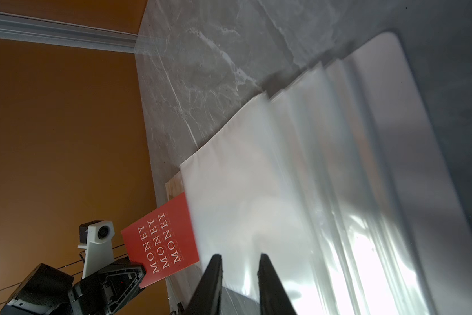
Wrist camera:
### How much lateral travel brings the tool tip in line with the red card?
12.4 cm to the left

